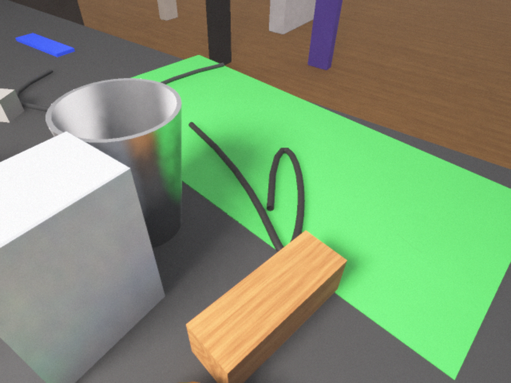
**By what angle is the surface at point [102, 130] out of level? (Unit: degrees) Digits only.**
83

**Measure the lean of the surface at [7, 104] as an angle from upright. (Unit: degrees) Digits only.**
0

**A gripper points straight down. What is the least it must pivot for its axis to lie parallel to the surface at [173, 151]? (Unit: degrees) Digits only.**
7

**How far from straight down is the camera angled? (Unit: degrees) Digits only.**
48

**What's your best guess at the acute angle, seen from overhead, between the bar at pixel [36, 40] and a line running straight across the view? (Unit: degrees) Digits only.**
34

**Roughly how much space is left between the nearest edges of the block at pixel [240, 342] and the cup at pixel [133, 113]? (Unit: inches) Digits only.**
3.0

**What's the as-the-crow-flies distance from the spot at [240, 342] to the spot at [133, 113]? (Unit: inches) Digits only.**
6.8

